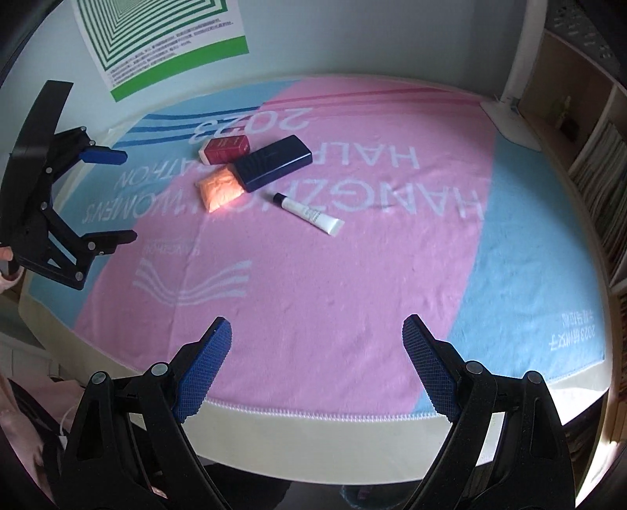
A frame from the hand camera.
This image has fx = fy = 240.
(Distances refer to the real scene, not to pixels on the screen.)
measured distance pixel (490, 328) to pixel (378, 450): 153 millimeters
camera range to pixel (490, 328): 181 millimeters
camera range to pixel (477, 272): 207 millimeters
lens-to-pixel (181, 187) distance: 297 millimeters
